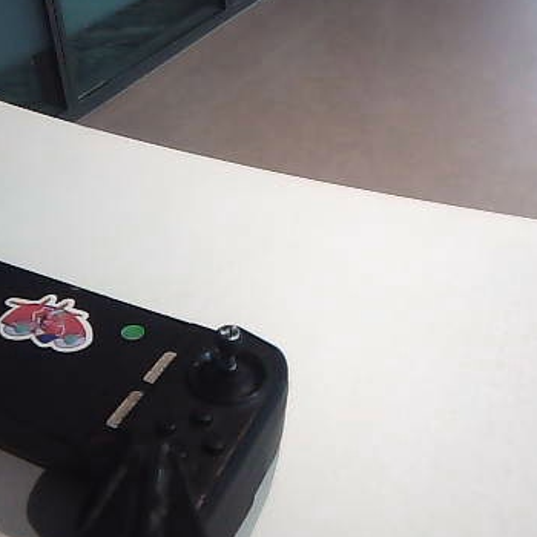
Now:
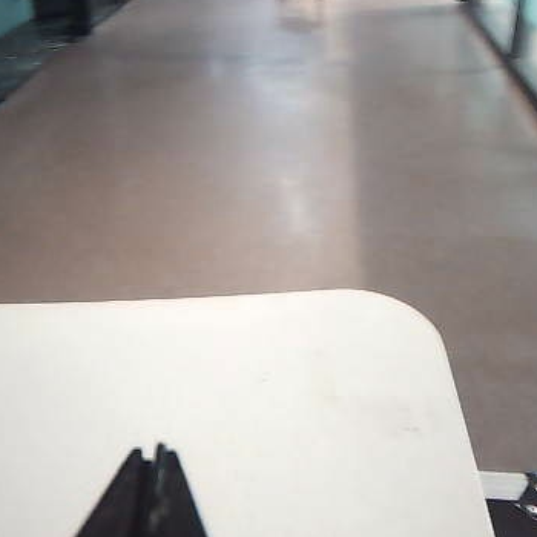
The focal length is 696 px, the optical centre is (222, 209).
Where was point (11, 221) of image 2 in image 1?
[276, 103]
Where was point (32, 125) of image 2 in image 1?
[308, 9]
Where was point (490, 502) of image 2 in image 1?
out of view
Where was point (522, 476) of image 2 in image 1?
out of view
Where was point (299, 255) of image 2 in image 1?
out of view
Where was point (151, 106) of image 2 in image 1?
[433, 4]
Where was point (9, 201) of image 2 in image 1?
[277, 83]
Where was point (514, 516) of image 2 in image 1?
out of view
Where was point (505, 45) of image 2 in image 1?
out of view
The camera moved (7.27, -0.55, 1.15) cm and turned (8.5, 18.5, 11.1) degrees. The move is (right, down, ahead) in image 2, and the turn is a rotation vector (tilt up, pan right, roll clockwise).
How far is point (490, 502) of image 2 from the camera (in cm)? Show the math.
In image 1: out of view, so can't triangulate
Estimated depth: about 57.2 cm
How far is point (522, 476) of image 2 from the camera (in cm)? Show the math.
In image 1: out of view, so can't triangulate
Estimated depth: about 59.2 cm
